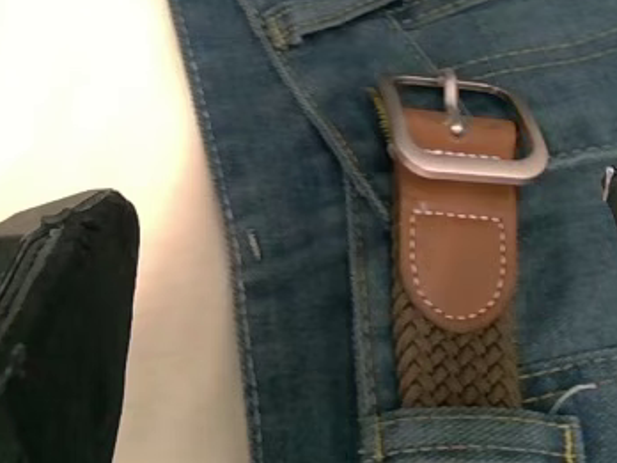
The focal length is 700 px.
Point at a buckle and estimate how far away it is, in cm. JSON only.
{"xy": [437, 164], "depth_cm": 17.2}
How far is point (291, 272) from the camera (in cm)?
18.1
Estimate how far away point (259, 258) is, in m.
0.184
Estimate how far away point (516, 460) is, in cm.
15.2
